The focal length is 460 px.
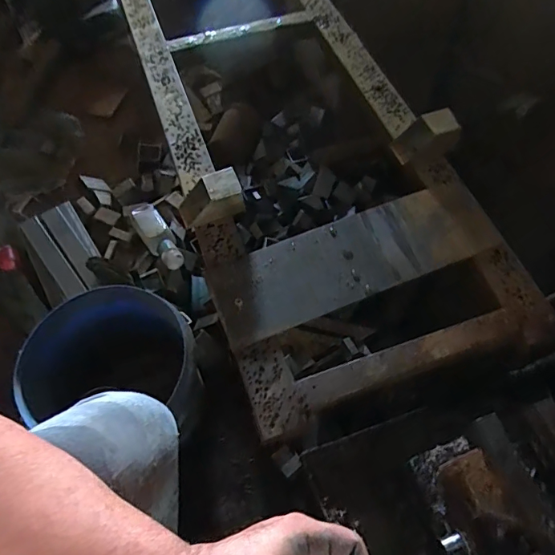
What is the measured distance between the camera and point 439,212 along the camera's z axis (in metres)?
0.569

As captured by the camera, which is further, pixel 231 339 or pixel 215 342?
pixel 215 342

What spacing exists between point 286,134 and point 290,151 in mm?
61

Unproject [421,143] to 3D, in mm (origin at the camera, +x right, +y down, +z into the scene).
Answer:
(192, -179, 621)

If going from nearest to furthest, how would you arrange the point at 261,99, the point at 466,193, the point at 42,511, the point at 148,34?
the point at 42,511, the point at 466,193, the point at 148,34, the point at 261,99

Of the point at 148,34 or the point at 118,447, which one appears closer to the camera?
the point at 118,447

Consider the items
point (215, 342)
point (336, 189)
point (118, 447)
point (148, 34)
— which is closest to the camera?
point (118, 447)

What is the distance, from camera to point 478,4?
1.207 m

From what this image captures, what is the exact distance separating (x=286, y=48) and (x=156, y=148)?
0.398 meters

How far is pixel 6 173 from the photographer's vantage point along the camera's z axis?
112.2cm

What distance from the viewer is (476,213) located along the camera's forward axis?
22.75 inches

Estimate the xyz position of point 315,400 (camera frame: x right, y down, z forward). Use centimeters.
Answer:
(3.8, 12.4, 46.6)

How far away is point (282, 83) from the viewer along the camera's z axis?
1.159 meters

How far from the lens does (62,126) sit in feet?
3.834

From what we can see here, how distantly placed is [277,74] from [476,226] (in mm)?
762

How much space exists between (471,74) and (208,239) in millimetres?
789

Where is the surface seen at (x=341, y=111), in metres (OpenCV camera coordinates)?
(0.169, -0.440, 1.234)

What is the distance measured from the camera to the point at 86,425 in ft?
1.328

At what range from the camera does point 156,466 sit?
16.12 inches

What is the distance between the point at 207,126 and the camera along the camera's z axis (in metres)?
1.207

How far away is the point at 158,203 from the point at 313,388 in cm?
70.5

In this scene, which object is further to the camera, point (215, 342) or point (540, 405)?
point (215, 342)

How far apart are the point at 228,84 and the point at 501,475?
1.153 metres
